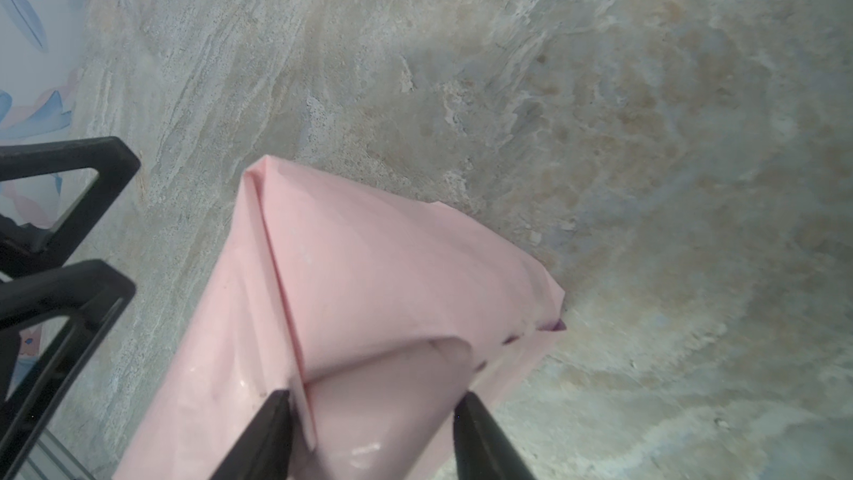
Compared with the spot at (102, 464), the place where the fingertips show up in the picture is higher.
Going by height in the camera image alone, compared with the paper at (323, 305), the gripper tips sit lower.
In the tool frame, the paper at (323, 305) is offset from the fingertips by 0.012 m left, 0.025 m up and 0.010 m forward.
